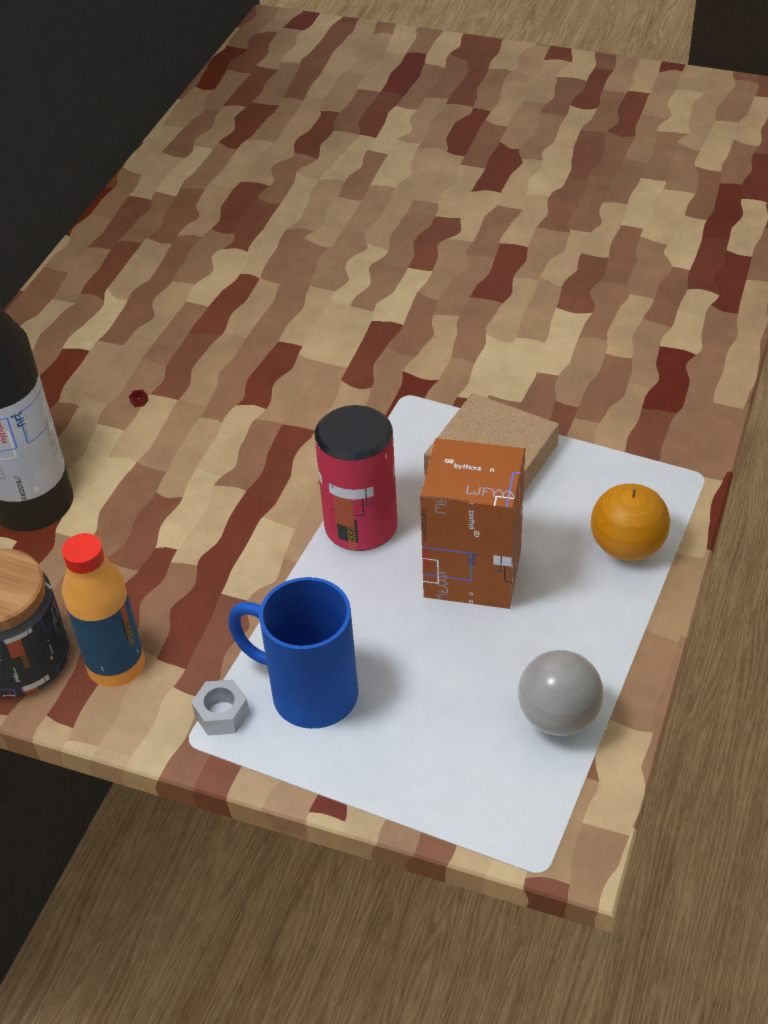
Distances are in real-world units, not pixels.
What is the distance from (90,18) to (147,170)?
19.3 centimetres

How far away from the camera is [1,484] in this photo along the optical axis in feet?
4.14

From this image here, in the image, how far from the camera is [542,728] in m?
1.10

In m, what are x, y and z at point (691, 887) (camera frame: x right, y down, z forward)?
(0.415, 0.507, 1.935)

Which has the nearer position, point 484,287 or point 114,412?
point 114,412

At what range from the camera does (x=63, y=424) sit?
1401 mm

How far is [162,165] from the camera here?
5.573 feet

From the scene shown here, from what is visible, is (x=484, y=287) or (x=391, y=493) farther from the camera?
(x=484, y=287)

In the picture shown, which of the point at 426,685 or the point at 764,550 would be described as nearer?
the point at 426,685

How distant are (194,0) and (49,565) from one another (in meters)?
0.85

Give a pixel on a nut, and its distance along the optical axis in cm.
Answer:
(219,695), 115.9 cm

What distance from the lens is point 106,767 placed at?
3.729ft

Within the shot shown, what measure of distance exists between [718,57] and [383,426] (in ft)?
7.83

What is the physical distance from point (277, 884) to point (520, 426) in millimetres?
909

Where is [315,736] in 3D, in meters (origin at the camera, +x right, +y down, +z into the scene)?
(-0.054, 0.179, 1.139)

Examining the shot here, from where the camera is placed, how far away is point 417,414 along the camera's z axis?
138.7 cm

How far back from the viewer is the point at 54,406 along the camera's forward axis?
1419 millimetres

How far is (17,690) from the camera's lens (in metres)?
1.17
